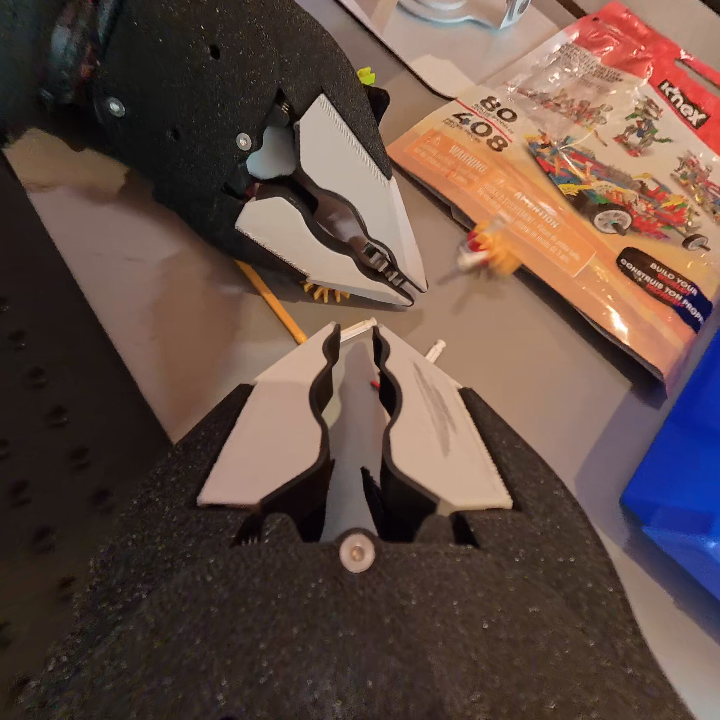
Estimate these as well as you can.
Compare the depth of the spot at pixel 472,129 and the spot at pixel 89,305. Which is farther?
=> the spot at pixel 472,129
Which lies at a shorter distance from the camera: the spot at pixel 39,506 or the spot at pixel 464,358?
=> the spot at pixel 39,506
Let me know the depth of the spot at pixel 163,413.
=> approximately 159 millimeters
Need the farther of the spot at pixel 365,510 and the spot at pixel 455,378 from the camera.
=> the spot at pixel 455,378
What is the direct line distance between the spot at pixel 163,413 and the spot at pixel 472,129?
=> approximately 284 millimeters
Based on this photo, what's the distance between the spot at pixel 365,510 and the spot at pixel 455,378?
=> approximately 90 millimeters
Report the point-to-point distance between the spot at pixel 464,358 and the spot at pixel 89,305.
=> approximately 219 millimeters
